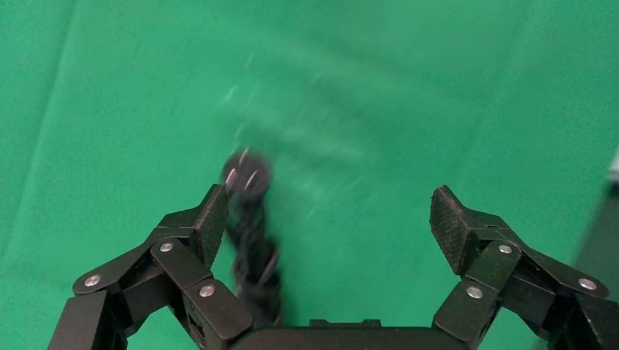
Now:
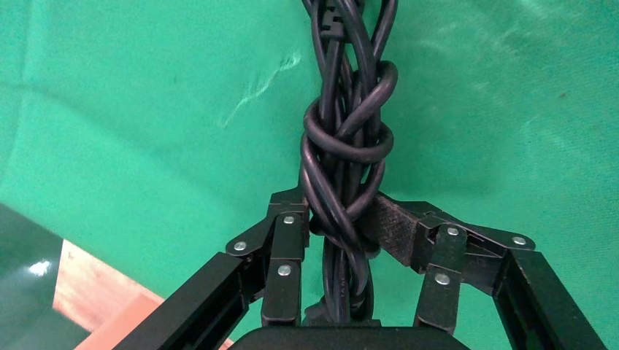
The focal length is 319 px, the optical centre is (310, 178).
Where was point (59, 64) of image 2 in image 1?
[45, 255]
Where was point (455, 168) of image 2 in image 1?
[311, 292]
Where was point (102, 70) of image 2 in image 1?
[78, 256]
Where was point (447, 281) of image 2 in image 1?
on the gripper
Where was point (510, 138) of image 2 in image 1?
[336, 271]
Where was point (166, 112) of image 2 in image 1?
hidden
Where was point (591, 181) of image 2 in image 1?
[384, 288]
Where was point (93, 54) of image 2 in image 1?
[73, 246]
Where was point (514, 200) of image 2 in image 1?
[349, 306]
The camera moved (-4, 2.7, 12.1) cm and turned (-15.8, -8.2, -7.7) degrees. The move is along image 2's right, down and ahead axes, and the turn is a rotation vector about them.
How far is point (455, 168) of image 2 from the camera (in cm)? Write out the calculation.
In image 1: (311, 292)
Lens distortion: small
Corrected for the turn = (311, 292) rotated by (15.8, 8.2, 7.7) degrees = (347, 202)
Shift in x = 347 − 455 = -108 px
Pixels from centre = 347 − 310 = 37 px
Depth = (focal length × move right − pixels from centre × move ahead) / shift = (319 × (-4) − 37 × 12.1) / (-108) = (-1276 − 447.7) / (-108) = -1723.7 / (-108) = 16.0 cm
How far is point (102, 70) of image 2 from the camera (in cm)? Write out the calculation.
In image 1: (78, 256)
Lens distortion: small
Corrected for the turn = (78, 256) rotated by (15.8, 8.2, 7.7) degrees = (143, 138)
Shift in y = 138 − 70 = 68 px
Pixels from centre = 138 − 178 = -40 px
Depth = (focal length × move down − pixels from centre × move ahead) / shift = (319 × 2.7 − (-40) × 12.1) / 68 = (861.3 − (-484)) / 68 = 1345.3 / 68 = 19.8 cm
